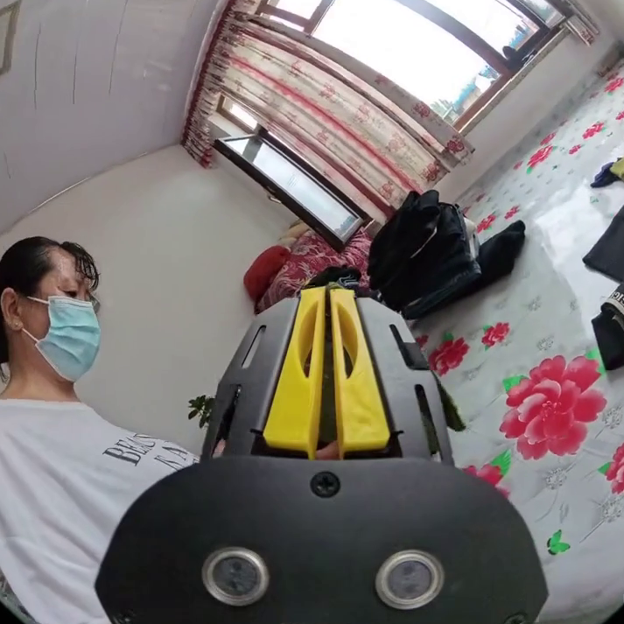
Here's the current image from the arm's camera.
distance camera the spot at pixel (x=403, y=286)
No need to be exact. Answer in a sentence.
I'd say 1.0m.

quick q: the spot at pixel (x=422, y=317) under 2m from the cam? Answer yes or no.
yes

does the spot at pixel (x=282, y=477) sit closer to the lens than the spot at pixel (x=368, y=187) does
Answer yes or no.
yes

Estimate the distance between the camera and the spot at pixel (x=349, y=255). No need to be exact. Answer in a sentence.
I'd estimate 2.1m.

